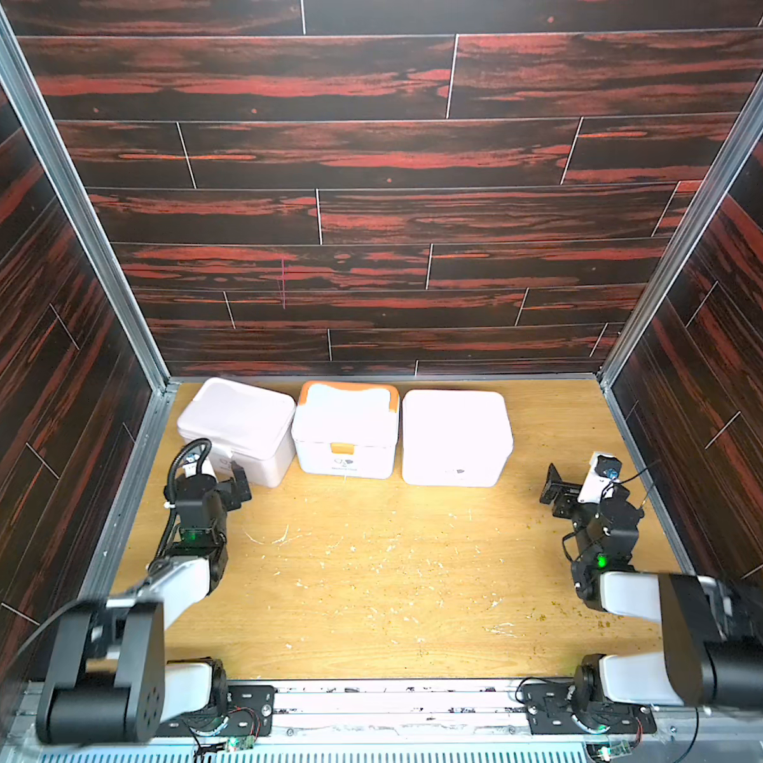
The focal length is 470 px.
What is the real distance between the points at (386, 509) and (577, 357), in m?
0.65
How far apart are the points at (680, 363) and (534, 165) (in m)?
0.51
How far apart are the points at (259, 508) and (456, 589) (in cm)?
44.0
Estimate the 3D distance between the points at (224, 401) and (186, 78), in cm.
55.5
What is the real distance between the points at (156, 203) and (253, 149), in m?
0.23
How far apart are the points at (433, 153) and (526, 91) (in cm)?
16.5
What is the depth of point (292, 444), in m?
0.97
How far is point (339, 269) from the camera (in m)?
0.99
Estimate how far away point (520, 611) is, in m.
0.86
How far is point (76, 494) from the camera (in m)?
0.92
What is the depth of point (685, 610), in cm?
46.8
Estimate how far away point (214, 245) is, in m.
0.97
